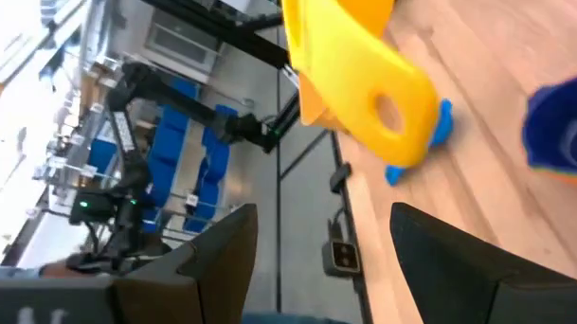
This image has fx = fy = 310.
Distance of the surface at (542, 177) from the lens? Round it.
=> About 0.3 metres from the camera.
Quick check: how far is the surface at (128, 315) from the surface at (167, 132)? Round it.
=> Estimated: 3.6 metres.
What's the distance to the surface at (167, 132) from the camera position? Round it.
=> Close to 3.4 metres.
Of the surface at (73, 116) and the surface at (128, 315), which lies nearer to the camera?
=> That's the surface at (128, 315).
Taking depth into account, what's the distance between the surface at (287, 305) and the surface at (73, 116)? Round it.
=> The distance is about 2.9 metres.
